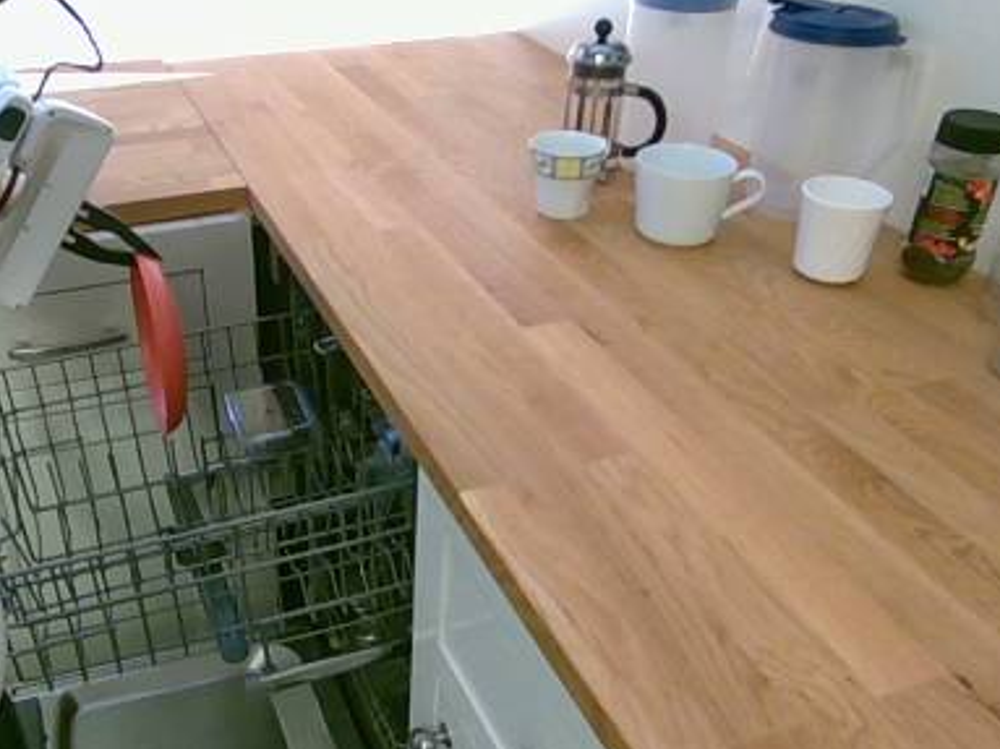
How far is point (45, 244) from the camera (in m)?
0.961
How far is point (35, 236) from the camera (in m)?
0.954
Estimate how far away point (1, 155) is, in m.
0.894
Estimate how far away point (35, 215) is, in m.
0.947
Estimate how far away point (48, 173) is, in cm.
93.7
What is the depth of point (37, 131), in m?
0.912
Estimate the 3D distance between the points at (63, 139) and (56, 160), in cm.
2.1
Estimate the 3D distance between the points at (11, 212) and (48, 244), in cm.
4.4
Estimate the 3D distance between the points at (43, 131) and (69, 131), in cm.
2.3
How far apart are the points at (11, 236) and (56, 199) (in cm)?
5.3
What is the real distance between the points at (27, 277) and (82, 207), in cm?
8.5
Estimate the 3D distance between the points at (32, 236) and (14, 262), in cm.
3.0
